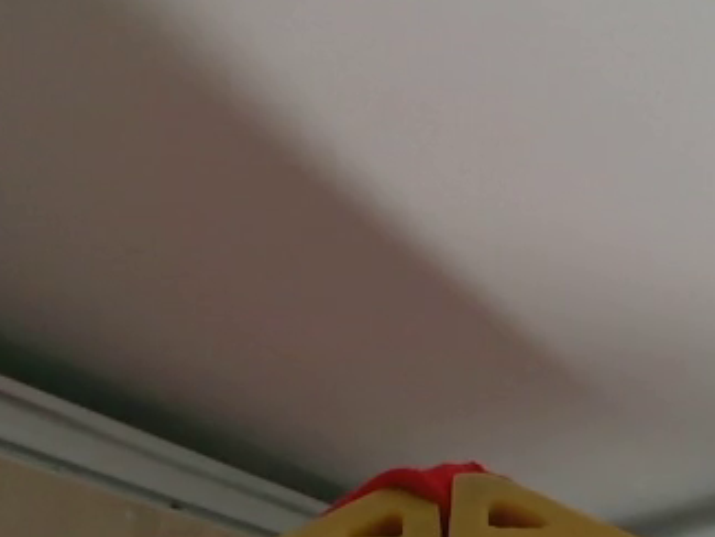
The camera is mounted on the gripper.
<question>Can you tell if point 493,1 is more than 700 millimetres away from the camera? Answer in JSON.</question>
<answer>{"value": false}</answer>
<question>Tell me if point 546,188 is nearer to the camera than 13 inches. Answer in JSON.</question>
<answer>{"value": false}</answer>
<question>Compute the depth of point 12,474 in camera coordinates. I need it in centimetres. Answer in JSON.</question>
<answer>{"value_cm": 55.5}</answer>
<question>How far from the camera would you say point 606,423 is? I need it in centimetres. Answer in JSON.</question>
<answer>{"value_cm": 76.3}</answer>
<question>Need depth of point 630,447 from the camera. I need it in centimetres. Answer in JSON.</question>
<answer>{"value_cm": 80.9}</answer>
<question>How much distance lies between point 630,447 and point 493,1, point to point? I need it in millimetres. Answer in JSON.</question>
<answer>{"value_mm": 549}</answer>
